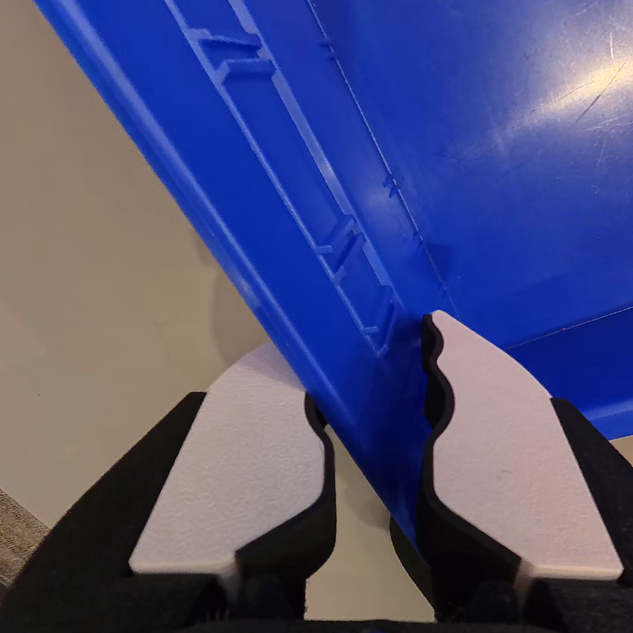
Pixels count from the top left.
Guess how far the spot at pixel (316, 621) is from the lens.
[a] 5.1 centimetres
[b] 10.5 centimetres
[a]
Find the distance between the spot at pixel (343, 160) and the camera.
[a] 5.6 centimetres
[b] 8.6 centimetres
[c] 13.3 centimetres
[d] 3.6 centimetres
[c]
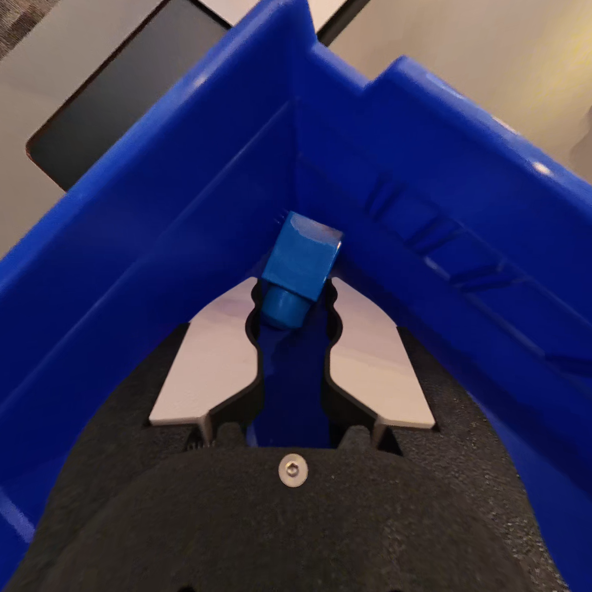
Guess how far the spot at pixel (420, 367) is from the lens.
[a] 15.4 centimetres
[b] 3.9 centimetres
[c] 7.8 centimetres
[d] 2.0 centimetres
[c]
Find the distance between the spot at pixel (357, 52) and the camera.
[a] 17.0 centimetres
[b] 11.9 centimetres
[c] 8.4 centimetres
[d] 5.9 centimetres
[a]
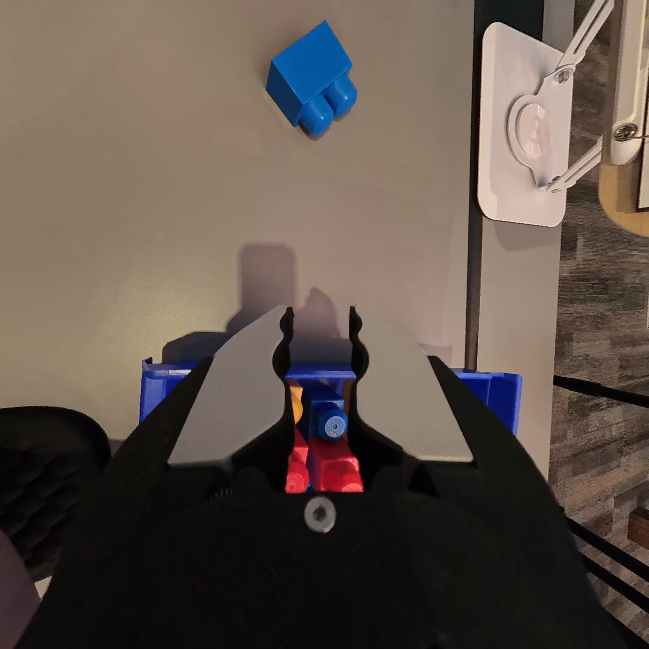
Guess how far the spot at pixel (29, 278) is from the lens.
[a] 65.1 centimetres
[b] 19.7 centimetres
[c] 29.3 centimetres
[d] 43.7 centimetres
[b]
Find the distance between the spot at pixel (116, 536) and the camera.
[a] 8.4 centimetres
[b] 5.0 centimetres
[b]
